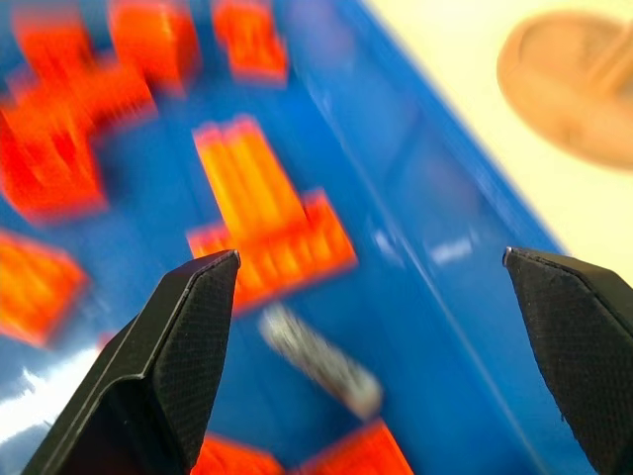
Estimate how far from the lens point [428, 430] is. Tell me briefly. About 14.3 cm.
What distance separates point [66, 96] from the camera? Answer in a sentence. Point [66, 96] sits about 18.8 cm away.
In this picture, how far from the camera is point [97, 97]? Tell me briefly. Around 19.2 cm.
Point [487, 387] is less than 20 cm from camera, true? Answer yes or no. yes
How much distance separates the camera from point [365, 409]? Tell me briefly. About 14.1 cm.
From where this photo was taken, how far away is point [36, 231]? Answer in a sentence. It's 16.3 cm away.
